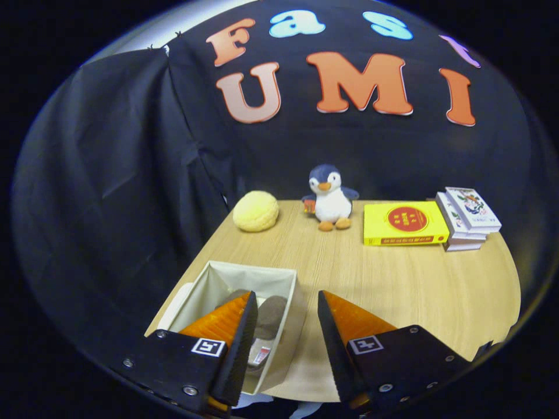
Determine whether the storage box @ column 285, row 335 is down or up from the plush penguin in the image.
Down.

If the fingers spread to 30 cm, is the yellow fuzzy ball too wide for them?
No.

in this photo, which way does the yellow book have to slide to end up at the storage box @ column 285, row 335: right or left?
Left.

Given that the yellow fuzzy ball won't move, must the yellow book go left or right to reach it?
Left.

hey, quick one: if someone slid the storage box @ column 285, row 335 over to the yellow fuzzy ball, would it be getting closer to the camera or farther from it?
Farther.

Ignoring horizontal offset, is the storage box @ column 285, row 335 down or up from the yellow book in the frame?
Down.

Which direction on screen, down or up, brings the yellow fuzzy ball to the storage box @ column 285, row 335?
Down.

